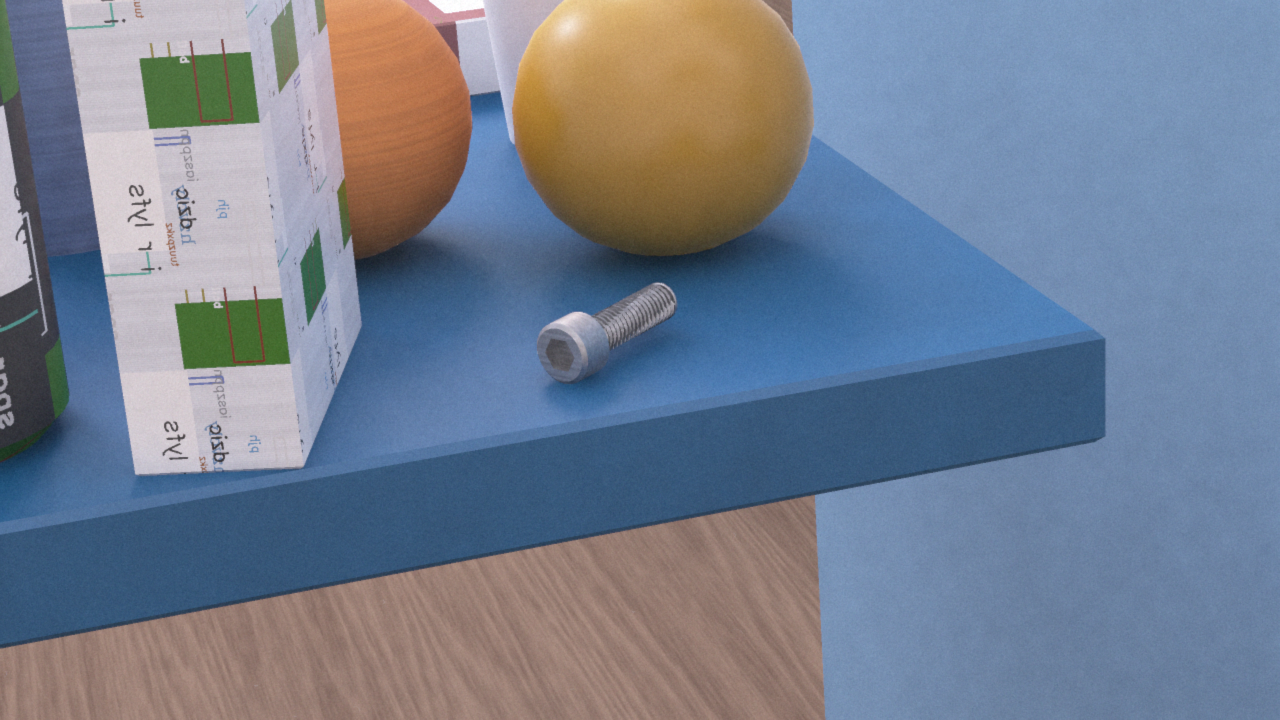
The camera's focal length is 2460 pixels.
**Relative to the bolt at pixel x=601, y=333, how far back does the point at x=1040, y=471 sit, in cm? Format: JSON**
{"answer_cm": 53.4}

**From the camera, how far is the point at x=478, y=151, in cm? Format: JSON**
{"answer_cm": 78.7}

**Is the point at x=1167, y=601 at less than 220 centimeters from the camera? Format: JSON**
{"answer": true}

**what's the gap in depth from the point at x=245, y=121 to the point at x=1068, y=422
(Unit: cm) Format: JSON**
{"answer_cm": 8.1}

